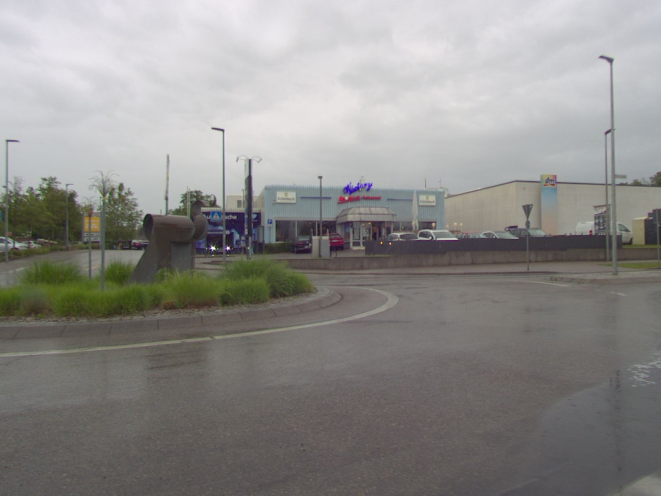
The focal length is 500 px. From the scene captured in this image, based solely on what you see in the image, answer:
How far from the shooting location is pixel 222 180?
102 feet

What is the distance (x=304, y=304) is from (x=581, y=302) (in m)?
6.26

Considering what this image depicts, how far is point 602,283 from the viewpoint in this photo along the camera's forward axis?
48.3 feet

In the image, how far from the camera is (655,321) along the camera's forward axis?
8650 mm

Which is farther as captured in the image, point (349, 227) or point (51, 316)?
point (349, 227)

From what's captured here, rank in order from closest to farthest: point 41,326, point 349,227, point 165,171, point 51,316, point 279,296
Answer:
1. point 41,326
2. point 51,316
3. point 279,296
4. point 165,171
5. point 349,227

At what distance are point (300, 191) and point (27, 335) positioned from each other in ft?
131

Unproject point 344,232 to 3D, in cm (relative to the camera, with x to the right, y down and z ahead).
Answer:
(138, -139, 4714)

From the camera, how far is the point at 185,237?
46.6 feet

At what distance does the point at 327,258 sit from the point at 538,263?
1173cm

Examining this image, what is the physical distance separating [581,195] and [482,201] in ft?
33.5

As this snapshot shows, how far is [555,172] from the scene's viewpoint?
158 feet

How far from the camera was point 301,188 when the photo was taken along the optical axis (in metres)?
48.2

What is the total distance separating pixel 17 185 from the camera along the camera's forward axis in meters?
39.3

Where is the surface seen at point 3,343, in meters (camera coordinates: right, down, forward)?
(-5.22, 1.48, 8.54)

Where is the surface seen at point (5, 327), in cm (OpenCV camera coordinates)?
(-560, 133, 924)

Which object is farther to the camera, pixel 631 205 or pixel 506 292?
pixel 631 205

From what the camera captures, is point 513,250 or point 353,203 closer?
point 513,250

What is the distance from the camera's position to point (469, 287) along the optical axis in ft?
49.4

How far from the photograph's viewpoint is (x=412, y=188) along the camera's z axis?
50.6 meters

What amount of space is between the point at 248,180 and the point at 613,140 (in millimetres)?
21002

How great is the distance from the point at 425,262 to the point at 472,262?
2.85 m

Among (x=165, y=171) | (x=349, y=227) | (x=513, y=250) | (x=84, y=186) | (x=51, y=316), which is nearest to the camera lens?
(x=51, y=316)
